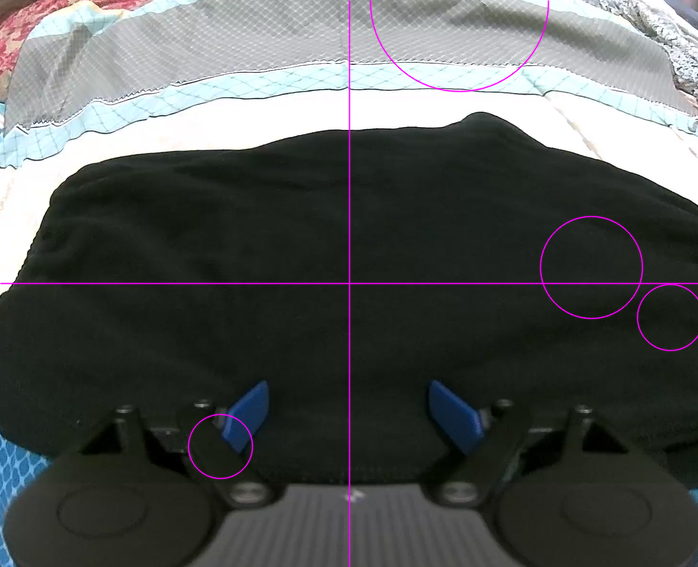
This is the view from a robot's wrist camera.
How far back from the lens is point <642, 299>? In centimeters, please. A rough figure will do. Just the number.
16
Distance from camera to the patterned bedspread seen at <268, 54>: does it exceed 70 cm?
no
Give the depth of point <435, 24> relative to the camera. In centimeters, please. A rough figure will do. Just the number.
44
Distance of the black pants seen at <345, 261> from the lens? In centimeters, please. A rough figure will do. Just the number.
18
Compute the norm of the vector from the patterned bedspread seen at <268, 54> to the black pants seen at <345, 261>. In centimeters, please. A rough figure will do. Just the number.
38
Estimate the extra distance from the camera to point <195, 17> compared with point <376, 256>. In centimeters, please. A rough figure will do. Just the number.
24
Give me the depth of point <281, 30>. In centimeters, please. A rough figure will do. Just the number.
42
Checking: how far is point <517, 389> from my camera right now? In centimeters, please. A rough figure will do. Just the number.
14
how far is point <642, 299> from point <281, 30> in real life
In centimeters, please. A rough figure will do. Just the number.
54
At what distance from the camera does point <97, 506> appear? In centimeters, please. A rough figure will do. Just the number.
4
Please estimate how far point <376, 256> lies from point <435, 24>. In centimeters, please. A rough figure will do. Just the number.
48
